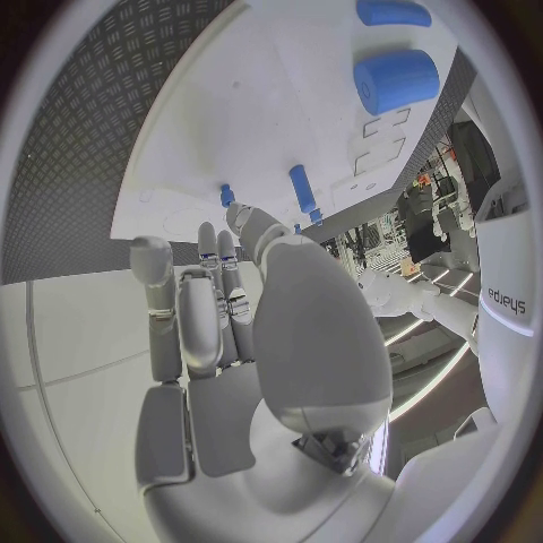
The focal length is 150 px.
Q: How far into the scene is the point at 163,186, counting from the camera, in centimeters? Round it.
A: ~12 centimeters
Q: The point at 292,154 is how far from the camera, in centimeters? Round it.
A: ~14 centimeters
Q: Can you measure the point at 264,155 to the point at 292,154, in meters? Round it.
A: ~0.03 meters
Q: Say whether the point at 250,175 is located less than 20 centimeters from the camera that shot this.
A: Yes
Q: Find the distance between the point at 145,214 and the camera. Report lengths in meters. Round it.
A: ~0.14 meters
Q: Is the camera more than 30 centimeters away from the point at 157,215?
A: No
